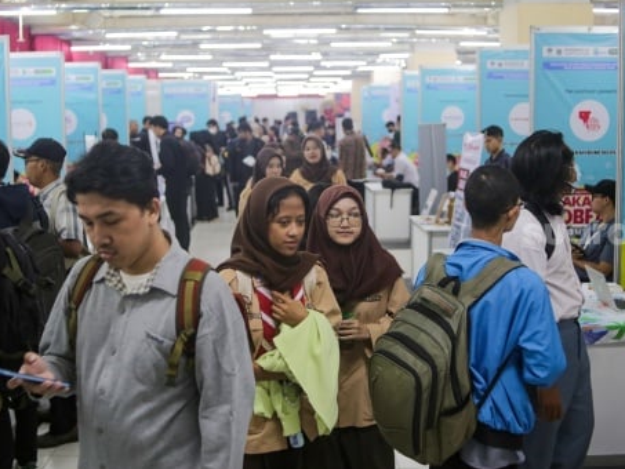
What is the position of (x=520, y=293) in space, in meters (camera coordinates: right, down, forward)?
(0.56, 0.16, 2.65)

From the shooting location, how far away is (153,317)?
1.96 meters

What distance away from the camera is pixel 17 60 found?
8965 mm

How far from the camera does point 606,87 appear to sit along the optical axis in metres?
6.81

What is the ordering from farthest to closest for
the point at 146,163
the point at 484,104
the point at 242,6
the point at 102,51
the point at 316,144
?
the point at 102,51 > the point at 242,6 > the point at 484,104 > the point at 316,144 > the point at 146,163

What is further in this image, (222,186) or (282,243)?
(222,186)

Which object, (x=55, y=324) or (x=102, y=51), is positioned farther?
(x=102, y=51)

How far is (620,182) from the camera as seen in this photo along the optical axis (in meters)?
5.07

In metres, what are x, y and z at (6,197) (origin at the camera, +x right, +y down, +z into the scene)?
(-1.19, -0.14, 3.75)

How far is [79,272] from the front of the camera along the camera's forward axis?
212 centimetres

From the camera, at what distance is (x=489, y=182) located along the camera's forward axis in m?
2.76

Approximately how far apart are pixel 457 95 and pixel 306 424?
1021 centimetres

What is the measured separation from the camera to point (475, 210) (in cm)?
280

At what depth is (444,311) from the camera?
2656 mm

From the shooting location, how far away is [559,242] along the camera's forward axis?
337cm

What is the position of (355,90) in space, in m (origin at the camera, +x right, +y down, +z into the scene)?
(1.65, -5.56, 37.65)

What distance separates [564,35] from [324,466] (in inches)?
179

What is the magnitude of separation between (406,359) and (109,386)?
93cm

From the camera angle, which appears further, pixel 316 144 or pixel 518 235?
pixel 316 144

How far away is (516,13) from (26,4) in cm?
609

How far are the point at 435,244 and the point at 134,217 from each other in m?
6.59

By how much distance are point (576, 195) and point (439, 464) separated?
12.8ft

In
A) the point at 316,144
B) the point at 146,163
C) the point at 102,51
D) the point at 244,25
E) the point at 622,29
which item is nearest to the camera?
the point at 146,163
